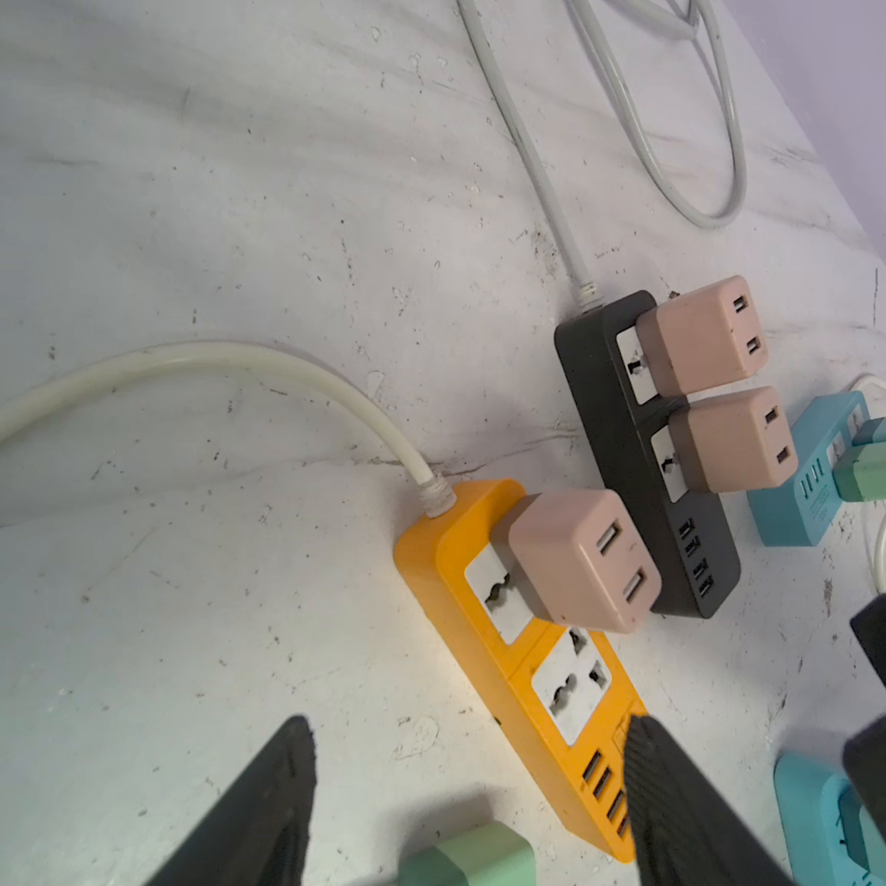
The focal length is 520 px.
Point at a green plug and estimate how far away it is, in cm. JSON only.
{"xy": [468, 880], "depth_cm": 17.7}
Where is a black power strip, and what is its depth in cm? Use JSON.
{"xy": [683, 525], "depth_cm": 26.6}
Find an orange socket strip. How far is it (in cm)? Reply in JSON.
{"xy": [514, 653], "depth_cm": 19.1}
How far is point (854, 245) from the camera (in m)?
0.541
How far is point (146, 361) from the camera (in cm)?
15.7
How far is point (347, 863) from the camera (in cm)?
18.0
